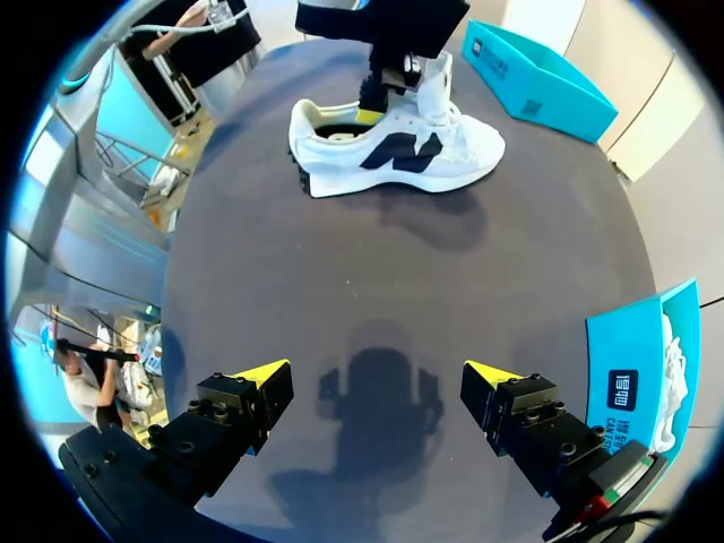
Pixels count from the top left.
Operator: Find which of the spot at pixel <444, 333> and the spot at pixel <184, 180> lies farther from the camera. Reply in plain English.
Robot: For the spot at pixel <444, 333> versus the spot at pixel <184, 180>, the deeper object is the spot at pixel <184, 180>.
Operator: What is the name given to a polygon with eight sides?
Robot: An octagon
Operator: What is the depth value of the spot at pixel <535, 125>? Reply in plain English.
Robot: In this image, the depth of the spot at pixel <535, 125> is roughly 0.349 meters.
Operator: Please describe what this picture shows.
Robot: A robot with black grippers is working at a dark grey table that holds a white sneaker and teal boxes, with people visible in the background.
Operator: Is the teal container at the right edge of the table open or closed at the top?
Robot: The container is open.
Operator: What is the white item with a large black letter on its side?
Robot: It is a sneaker.
